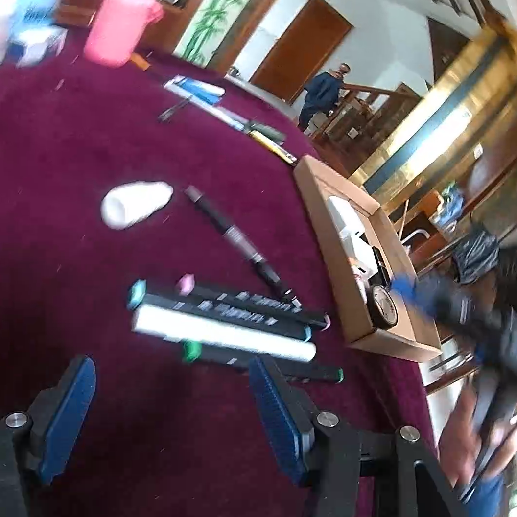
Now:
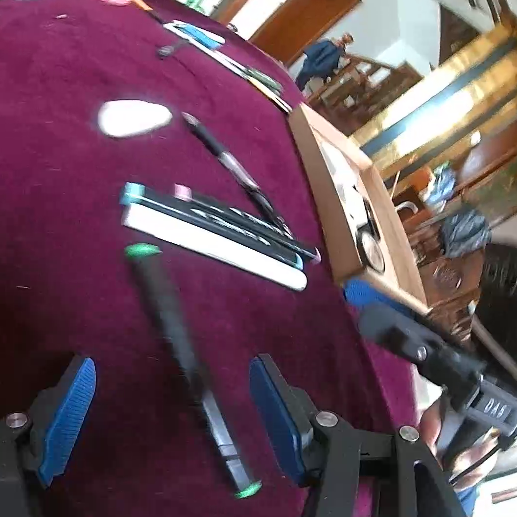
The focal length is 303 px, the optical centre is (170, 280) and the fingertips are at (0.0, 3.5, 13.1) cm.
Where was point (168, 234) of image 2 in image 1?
[176, 332]
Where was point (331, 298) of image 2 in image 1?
[343, 362]
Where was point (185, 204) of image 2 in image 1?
[190, 298]
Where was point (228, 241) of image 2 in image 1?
[236, 328]
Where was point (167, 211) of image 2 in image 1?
[174, 309]
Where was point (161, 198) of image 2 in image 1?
[167, 296]
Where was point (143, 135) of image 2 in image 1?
[146, 221]
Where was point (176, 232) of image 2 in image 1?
[184, 329]
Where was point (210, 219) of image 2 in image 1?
[216, 310]
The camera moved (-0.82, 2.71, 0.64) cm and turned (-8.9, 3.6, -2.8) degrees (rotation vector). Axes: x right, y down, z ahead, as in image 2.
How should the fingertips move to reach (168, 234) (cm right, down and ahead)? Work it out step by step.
Same point in image 1: (176, 332)
Lens distortion: small
Without the rotation = (176, 332) rotated by (8.9, -3.6, 2.8) degrees = (156, 284)
Shift in y = 284 - 234 = 50 px
Pixels from centre = 284 - 280 = 4 px
Depth = (focal length × move down - pixels from centre × move ahead) / shift = (303 × 2.71 - 4 × 0.64) / 50 = (821.13 - 2.56) / 50 = 818.57 / 50 = 16.4 cm
Right of the camera = (x - centre x) × depth / focal length = (168 - 170) × 16.4 / 303 = -0.1 cm
Down from the camera = (y - centre y) × depth / focal length = (234 - 280) × 16.4 / 303 = -2.5 cm
From the fingertips = (right, down, depth) - fingertips = (-0.1, -2.5, 16.4) - (0.0, 3.5, 13.1) = (-0.1, -6.0, 3.3) cm
Between the fingers? no
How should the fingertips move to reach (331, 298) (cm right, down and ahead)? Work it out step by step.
Same point in image 1: (343, 362)
Lens distortion: too large to triangulate
Depth by eye ≈ 25.3 cm
Right of the camera ≈ 14.9 cm
Down from the camera ≈ 1.7 cm
From the fingertips = (right, down, depth) - fingertips = (14.9, 1.7, 25.3) - (0.0, 3.5, 13.1) = (14.9, -1.8, 12.2) cm
Between the fingers? no
